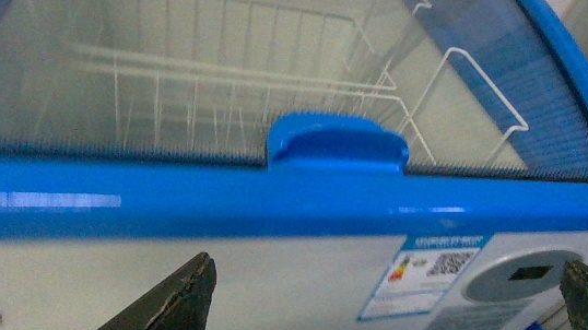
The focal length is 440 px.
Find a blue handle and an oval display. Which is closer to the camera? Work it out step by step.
Blue handle: at (339, 142), depth ≈ 23.3 cm
Oval display: at (522, 274), depth ≈ 33.0 cm
Comparison: 23.3 < 33.0
Closer to the camera: blue handle
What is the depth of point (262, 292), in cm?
25.6
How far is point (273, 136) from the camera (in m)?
0.226
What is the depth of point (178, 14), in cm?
62.7
